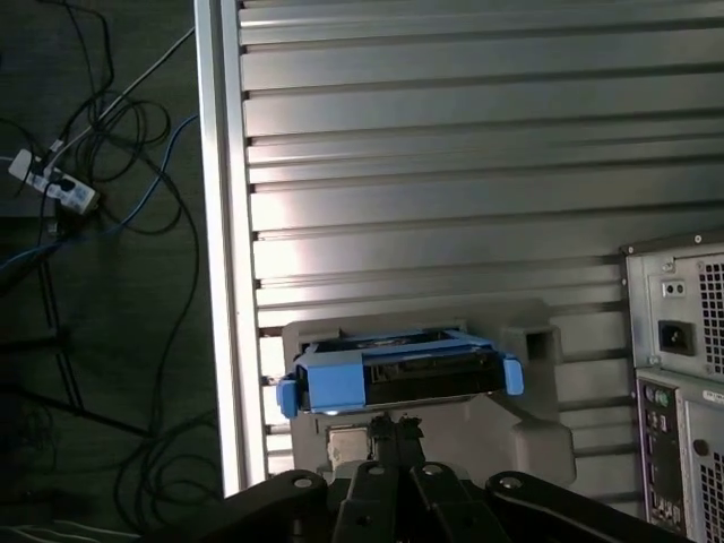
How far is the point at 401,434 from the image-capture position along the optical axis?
0.486 feet

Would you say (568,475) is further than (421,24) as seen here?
No

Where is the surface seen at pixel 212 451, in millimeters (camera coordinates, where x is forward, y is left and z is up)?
(1174, 395, -461)

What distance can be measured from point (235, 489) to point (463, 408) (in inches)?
7.62

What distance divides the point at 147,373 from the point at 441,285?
3.450 feet

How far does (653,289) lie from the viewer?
353 mm

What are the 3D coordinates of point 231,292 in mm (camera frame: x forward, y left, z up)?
(371, 108, -13)

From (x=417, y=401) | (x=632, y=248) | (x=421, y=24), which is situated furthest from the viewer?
(x=421, y=24)

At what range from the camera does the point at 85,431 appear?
1166mm

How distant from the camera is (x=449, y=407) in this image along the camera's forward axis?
0.36 metres

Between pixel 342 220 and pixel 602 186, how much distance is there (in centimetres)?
22.2

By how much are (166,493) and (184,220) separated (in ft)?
2.38

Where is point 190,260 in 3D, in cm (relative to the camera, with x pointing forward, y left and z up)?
(118.8, 45.5, 4.4)

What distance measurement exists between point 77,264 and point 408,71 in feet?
3.73

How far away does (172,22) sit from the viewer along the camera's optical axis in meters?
1.22

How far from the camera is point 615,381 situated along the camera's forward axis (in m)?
0.37

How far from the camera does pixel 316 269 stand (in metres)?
0.37

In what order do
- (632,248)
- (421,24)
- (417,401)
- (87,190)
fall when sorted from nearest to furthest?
(417,401)
(632,248)
(421,24)
(87,190)

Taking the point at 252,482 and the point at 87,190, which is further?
the point at 87,190

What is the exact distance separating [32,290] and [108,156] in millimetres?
401

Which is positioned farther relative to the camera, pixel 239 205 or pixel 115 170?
pixel 115 170

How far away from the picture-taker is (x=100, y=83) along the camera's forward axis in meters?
1.20

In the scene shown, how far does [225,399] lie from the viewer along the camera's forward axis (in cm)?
36.3
